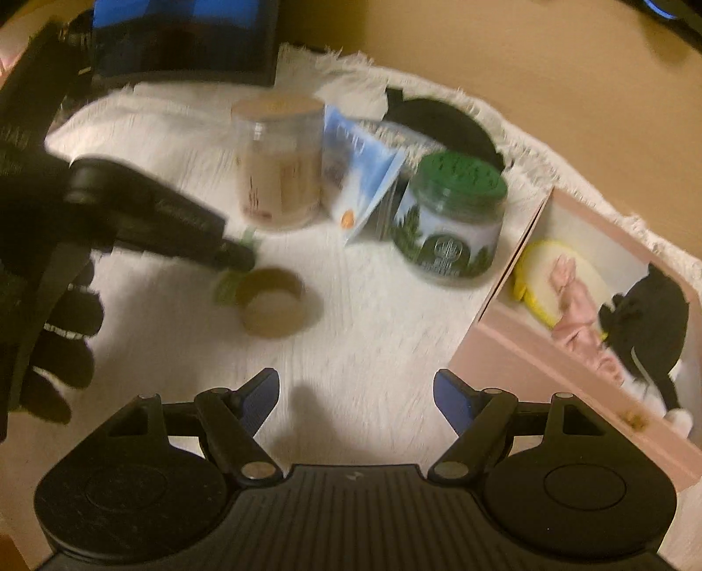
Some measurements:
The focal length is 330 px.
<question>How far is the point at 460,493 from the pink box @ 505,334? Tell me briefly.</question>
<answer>Close to 11.8 cm.</answer>
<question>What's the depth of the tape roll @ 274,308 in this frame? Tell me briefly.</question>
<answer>Approximately 20.8 cm.</answer>
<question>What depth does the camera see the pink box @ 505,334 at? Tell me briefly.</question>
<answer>Roughly 15.3 cm.</answer>
